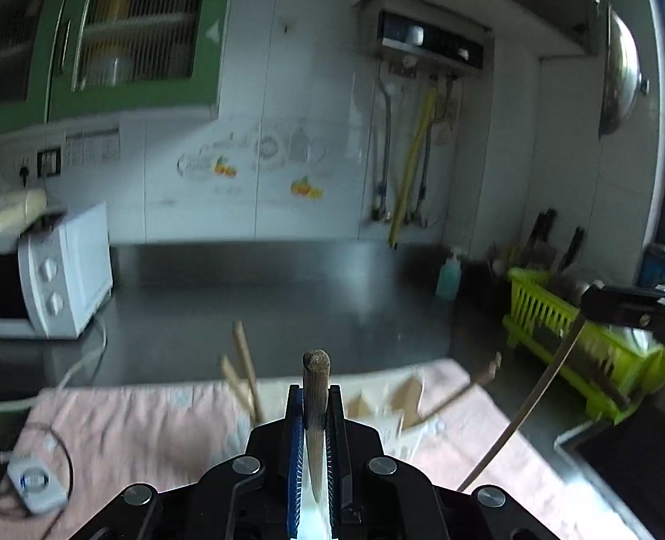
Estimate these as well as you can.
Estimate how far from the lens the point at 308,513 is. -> 33.5 centimeters
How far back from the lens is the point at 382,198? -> 111.3 centimeters
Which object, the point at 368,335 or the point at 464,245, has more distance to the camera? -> the point at 464,245
